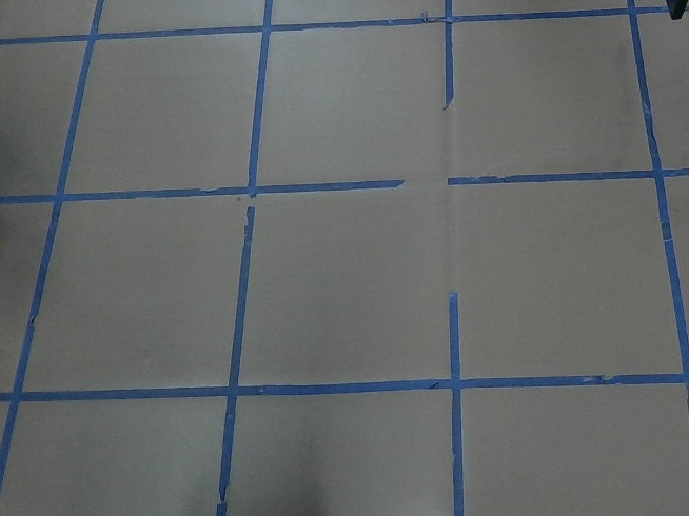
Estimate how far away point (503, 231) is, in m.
0.86
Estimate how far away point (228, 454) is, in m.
0.77
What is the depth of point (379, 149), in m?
0.91
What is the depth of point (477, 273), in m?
0.83
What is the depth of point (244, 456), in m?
0.77
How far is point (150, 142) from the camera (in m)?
0.94
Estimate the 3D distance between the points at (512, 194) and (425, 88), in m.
0.18
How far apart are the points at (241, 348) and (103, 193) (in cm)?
27.3
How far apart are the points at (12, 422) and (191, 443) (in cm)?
20.3
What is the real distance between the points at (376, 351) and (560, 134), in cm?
34.3
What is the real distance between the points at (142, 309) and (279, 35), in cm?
39.5
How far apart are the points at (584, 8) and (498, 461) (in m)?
0.58
